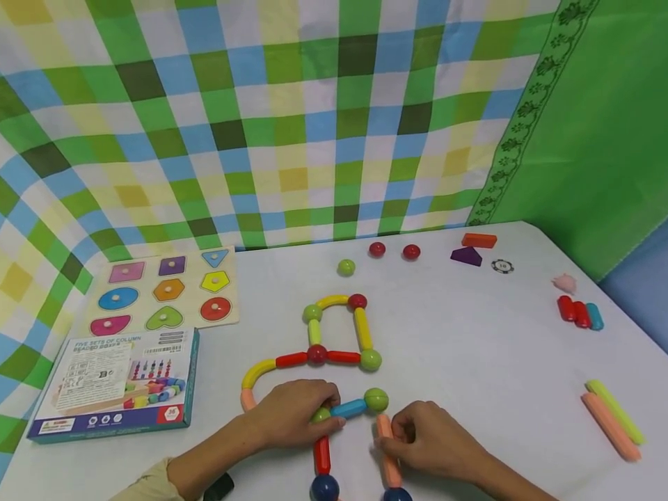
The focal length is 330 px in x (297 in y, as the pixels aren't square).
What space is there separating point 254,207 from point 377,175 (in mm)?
252

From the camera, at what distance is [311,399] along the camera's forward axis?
42.0cm

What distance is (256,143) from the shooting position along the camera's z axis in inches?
21.68

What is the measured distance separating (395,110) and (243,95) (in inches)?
9.39

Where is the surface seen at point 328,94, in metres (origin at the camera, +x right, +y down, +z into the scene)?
(-0.009, -0.261, 0.496)

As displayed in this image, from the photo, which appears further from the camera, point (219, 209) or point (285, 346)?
point (219, 209)

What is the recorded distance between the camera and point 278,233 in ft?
2.362

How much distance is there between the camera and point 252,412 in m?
0.402

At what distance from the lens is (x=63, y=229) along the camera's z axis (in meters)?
0.557

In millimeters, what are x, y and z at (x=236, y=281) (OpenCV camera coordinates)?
(-202, 71, 656)

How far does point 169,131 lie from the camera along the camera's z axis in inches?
19.75

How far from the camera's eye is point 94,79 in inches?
16.52

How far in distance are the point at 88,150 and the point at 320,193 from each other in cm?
41.7

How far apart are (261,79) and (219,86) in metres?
0.065

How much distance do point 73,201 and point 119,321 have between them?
0.876 ft

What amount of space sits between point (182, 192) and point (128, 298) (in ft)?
0.867

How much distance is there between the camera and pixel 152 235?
2.179 feet

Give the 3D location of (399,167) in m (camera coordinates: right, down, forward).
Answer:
(0.119, -0.170, 0.627)

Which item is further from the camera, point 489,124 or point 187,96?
point 489,124

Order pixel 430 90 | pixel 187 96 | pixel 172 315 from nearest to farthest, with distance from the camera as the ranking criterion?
pixel 187 96
pixel 430 90
pixel 172 315

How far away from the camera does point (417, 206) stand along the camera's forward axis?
718 millimetres

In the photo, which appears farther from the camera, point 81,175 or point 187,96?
point 81,175

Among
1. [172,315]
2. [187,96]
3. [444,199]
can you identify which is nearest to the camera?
[187,96]
